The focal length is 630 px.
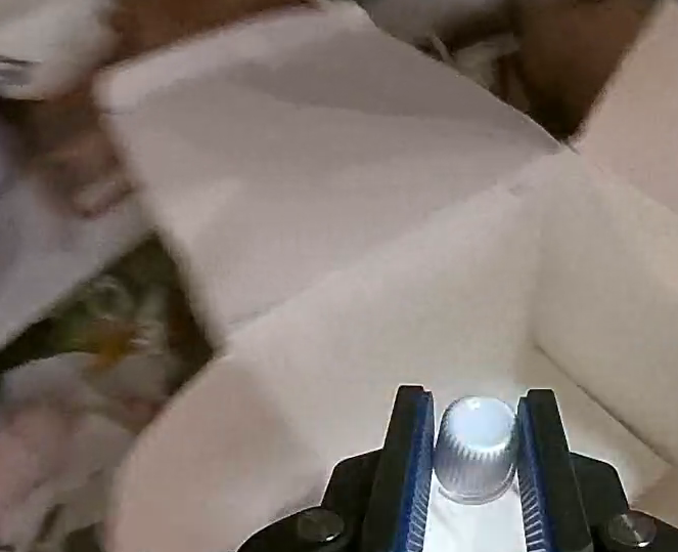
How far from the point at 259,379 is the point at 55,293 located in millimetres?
164

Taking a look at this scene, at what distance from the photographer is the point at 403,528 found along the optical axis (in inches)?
3.05

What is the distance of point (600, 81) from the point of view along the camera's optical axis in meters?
0.35

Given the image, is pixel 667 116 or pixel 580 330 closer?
pixel 667 116

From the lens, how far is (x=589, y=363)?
28.0cm

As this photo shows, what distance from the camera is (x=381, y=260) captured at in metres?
0.22

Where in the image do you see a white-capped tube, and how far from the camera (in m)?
(476,457), 0.101 m

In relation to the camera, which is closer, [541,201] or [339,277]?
[339,277]

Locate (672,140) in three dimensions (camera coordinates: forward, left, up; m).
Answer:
(0.194, -0.115, 0.047)

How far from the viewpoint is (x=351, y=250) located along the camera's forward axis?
0.21 meters

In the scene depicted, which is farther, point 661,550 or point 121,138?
point 121,138

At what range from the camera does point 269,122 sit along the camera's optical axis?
10.05 inches

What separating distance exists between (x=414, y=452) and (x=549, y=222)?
174 millimetres

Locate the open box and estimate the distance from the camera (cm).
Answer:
(670, 267), 20.4 cm

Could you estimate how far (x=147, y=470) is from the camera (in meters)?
0.18

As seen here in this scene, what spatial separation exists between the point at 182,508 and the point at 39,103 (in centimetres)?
24.8

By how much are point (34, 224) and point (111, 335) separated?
86 mm

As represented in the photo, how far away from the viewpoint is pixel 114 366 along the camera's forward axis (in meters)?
0.36

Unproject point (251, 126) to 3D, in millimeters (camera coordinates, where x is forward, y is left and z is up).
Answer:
(255, 38, 61)
